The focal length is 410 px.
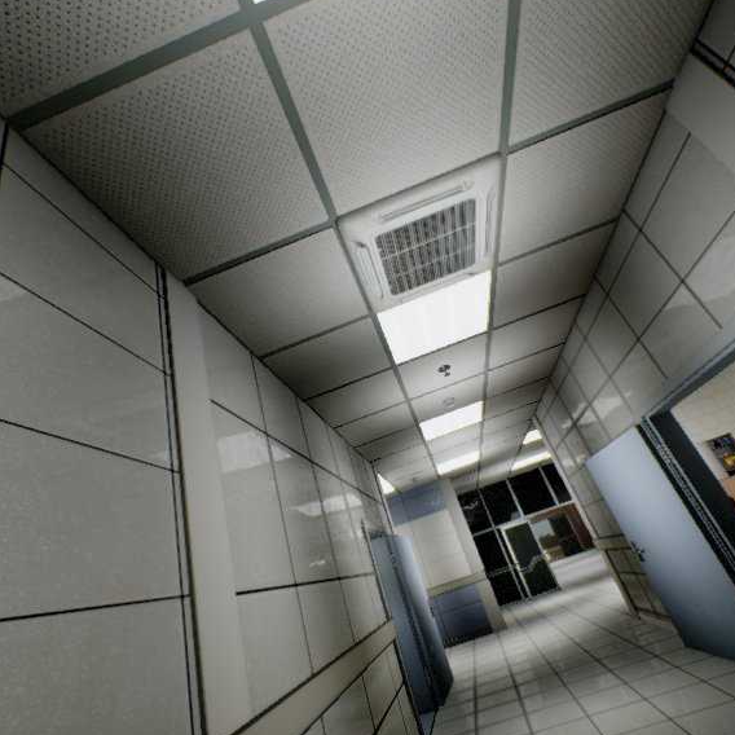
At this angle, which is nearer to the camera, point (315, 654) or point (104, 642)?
point (104, 642)

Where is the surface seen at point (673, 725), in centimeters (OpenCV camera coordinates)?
(220, 257, 289)

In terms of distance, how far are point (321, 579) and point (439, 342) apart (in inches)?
90.1

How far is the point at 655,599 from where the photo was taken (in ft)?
16.6

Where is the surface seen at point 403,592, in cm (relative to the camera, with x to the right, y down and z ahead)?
(48, 301, 547)

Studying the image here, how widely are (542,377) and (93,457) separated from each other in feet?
18.0

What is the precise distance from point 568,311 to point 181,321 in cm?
364

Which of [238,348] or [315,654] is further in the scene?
[238,348]

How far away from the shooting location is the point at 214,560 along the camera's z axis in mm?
1738

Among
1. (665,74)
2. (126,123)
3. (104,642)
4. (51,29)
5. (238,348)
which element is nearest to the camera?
(104,642)

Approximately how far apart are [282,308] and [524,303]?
2246 mm

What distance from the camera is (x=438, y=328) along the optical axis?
375 cm

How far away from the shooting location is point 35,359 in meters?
1.29

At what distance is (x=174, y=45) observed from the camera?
1.52 metres

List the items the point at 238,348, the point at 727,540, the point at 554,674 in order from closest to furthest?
the point at 238,348, the point at 727,540, the point at 554,674

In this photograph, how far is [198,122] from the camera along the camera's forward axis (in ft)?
5.73

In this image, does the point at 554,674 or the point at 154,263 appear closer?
the point at 154,263

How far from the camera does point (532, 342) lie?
4618 mm

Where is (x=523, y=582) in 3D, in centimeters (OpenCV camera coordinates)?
(428, 591, 1116)

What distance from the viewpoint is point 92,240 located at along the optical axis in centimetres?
181

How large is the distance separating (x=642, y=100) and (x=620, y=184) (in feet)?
1.99

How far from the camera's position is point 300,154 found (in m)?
1.99

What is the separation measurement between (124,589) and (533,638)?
24.9ft
